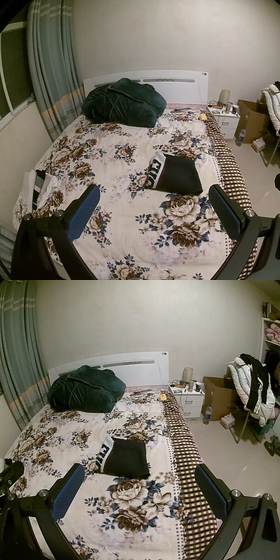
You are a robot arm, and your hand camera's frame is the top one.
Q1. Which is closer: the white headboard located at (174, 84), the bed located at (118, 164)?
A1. the bed

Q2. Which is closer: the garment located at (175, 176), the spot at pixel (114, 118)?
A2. the garment located at (175, 176)

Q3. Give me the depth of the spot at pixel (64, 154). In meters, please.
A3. about 1.049 m

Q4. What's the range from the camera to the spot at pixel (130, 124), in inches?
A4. about 51.9 in

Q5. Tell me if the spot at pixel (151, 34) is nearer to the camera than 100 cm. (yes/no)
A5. no

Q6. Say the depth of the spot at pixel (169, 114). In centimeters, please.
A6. about 144.9 cm

